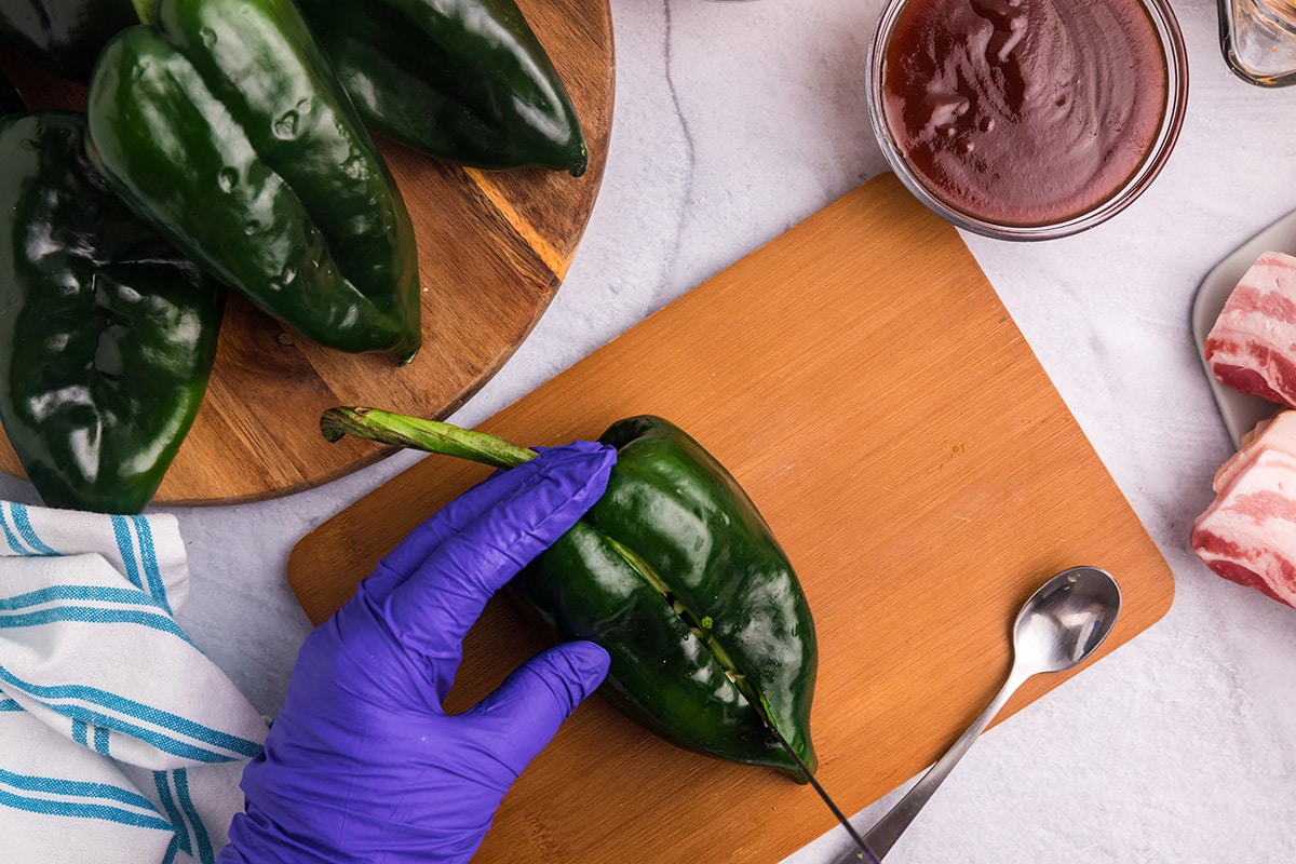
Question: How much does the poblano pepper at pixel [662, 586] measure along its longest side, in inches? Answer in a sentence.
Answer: The estimated length of the poblano pepper at pixel [662, 586] is 7.9 in.

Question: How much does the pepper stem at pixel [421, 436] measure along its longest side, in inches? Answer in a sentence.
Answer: The estimated length of the pepper stem at pixel [421, 436] is 2.9 in.

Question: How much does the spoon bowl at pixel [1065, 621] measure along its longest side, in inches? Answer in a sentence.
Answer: The estimated length of the spoon bowl at pixel [1065, 621] is 1.9 in.

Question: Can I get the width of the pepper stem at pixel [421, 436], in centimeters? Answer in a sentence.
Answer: For the pepper stem at pixel [421, 436], the width is 1.0 cm.

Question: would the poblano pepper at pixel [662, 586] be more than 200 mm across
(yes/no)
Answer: no

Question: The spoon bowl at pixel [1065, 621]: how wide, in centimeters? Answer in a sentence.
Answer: The physical width of the spoon bowl at pixel [1065, 621] comes out to 3.1 cm.

